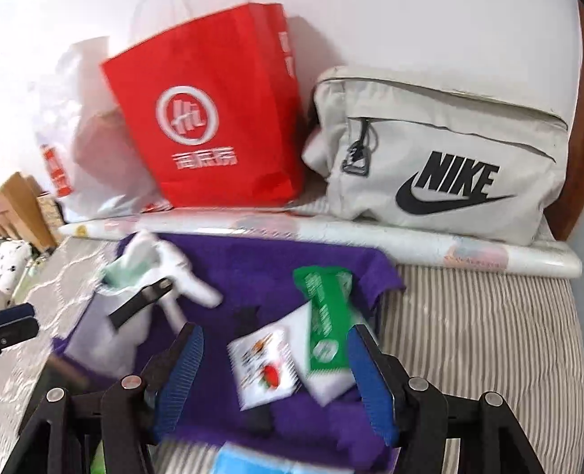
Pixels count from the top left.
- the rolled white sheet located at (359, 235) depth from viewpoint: 0.287 metres
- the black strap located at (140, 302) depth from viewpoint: 0.264 metres
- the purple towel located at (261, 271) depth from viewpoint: 0.304 metres
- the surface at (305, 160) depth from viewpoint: 0.340 metres
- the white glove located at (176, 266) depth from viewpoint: 0.295 metres
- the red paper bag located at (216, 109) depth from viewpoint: 0.292 metres
